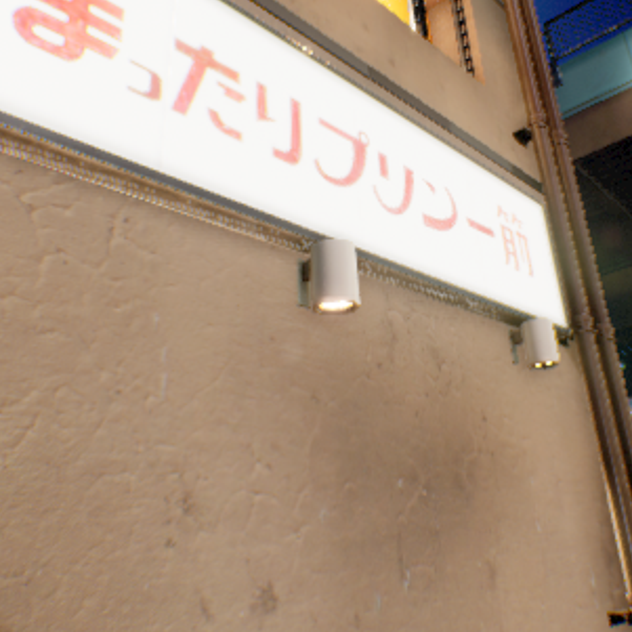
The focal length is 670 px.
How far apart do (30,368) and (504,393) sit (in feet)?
12.9

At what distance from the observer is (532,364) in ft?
19.2

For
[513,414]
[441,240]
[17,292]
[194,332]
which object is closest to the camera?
[17,292]

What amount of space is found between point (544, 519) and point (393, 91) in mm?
3960

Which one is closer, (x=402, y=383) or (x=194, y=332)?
(x=194, y=332)

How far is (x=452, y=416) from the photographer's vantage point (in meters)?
5.20

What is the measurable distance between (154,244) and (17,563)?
154cm

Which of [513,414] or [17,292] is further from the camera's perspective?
[513,414]

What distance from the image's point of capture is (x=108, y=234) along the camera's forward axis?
355 centimetres

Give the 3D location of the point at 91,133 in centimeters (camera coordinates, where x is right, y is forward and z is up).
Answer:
(-105, 333, 89)

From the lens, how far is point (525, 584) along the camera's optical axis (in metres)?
5.29

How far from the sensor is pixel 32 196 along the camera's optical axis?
3.32m

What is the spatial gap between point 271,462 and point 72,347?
4.07 ft

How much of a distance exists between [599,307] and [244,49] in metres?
4.89

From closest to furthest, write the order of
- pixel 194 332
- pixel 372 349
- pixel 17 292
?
pixel 17 292 → pixel 194 332 → pixel 372 349

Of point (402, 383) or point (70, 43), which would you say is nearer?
point (70, 43)

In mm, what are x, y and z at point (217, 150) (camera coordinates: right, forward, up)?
(-542, 3869, 963)

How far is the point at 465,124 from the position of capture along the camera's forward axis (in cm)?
678

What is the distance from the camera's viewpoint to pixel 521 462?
572 cm

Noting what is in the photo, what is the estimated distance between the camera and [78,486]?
3.17 m

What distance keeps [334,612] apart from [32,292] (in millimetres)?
2293

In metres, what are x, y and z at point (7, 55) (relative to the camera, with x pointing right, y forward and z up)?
(-1.36, 3.13, 1.19)

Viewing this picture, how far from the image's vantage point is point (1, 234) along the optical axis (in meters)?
3.18
